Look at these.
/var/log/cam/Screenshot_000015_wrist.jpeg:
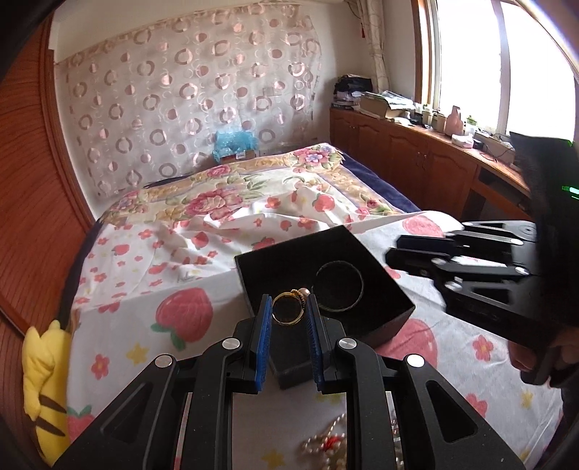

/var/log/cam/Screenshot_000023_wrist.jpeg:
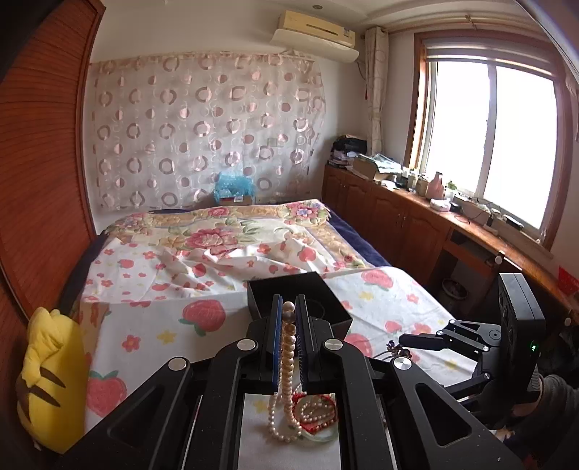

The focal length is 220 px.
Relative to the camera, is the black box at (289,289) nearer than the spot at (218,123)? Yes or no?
yes

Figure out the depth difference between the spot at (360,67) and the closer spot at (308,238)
55.8 cm

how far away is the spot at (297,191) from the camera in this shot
231.5 cm

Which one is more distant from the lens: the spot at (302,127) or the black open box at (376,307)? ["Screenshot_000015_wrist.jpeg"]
the spot at (302,127)

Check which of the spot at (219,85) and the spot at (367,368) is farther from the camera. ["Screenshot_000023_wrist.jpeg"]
the spot at (219,85)

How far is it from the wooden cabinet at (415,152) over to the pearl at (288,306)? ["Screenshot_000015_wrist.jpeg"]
148.4 cm

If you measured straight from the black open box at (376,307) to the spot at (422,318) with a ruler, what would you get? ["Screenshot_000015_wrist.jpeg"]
6.7 cm

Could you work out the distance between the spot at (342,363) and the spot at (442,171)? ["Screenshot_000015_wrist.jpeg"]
146.8 cm

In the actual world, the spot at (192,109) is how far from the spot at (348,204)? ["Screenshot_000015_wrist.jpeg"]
151.7 cm

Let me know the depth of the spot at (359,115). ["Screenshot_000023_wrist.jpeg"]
212.9 cm

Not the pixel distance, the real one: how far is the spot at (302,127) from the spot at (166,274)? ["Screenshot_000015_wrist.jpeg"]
186.9 cm

